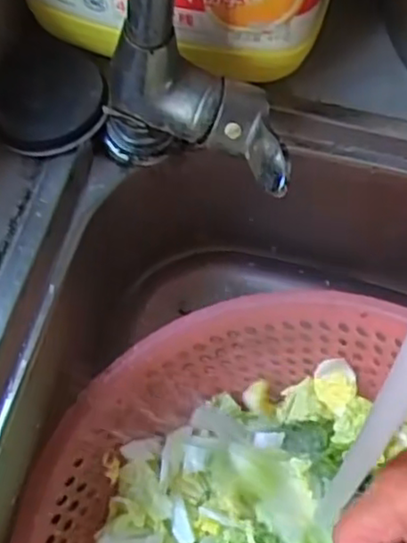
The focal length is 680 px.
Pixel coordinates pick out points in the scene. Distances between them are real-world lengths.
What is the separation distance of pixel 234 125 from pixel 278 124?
0.082 metres

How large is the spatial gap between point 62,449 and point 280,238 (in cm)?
24.6

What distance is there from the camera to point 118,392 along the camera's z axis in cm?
46.7

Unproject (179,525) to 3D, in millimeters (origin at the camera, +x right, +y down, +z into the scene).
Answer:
(-17, 178, 476)

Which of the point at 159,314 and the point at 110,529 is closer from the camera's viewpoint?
the point at 110,529

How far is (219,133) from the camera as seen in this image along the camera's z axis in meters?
0.397

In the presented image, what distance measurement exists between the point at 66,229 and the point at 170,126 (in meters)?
0.092

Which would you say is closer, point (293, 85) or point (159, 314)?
point (293, 85)

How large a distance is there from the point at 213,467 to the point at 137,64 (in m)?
0.287

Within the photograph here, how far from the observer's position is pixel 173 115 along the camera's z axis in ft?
1.302

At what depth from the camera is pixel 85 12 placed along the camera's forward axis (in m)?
0.421

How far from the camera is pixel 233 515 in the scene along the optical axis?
45.7 centimetres

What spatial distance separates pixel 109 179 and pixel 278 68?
0.429ft

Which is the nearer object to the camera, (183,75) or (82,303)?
(183,75)

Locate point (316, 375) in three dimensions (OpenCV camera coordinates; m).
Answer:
(0.084, 0.077, 0.508)

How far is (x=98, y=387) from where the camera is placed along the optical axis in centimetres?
45.7

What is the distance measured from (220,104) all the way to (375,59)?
15.0 centimetres

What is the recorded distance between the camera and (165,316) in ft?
1.892

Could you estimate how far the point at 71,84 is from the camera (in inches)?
17.77

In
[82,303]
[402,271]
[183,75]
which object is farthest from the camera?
[402,271]

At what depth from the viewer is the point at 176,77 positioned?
38.8 centimetres

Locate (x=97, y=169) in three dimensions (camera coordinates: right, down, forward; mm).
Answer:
(-70, -67, 448)

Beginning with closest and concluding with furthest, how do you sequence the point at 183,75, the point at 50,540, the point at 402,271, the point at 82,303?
1. the point at 183,75
2. the point at 50,540
3. the point at 82,303
4. the point at 402,271
